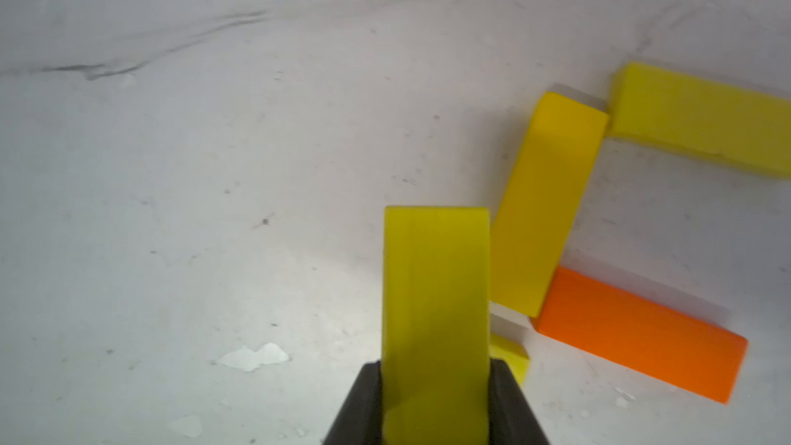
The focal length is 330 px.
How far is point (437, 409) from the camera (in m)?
0.081
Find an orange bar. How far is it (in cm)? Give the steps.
Location: (640, 333)
Endpoints: (546, 298), (738, 372)
Size in the image = √((738 - 546)² + (372 - 298)²) = 206 px
Real size ≈ 8.8 cm
Depth = focal length · real size / size in the image = 330 · 8.8 / 206 = 14.1 cm
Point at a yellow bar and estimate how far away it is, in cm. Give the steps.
Location: (544, 202)
Endpoints: (505, 190), (574, 216)
Size in the image = √((574 - 505)² + (216 - 190)²) = 74 px
Real size ≈ 3.2 cm
Depth = focal length · real size / size in the image = 330 · 3.2 / 74 = 14.3 cm
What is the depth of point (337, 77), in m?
0.161
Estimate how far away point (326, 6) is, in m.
0.162
